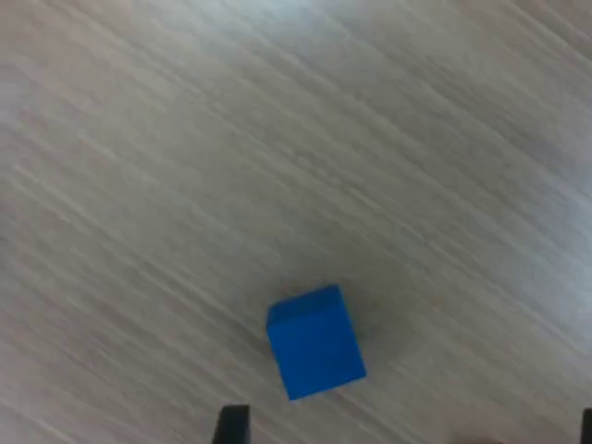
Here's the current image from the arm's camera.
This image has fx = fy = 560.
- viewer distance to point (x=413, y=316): 20 cm.
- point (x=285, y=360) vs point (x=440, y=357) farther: Point (x=440, y=357).
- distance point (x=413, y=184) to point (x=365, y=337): 6 cm.
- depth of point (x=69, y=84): 19 cm.
